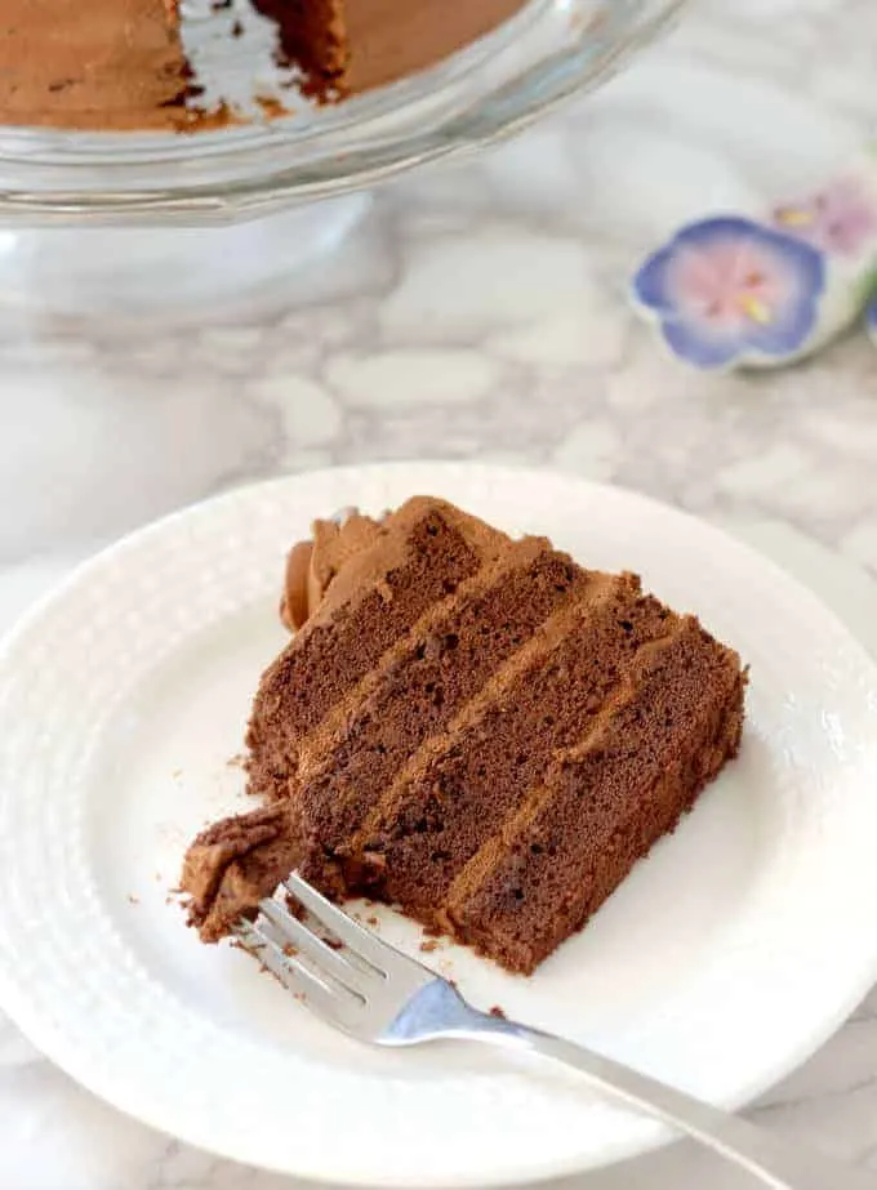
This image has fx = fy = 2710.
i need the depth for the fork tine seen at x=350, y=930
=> Approximately 62.8 cm.
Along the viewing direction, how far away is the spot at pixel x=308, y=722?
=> Approximately 67.3 cm.
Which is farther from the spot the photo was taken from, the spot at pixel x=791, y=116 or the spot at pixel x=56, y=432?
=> The spot at pixel x=791, y=116.
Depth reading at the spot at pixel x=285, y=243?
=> Approximately 86.2 cm.
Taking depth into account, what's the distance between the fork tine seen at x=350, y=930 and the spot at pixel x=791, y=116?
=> Approximately 40.9 cm.
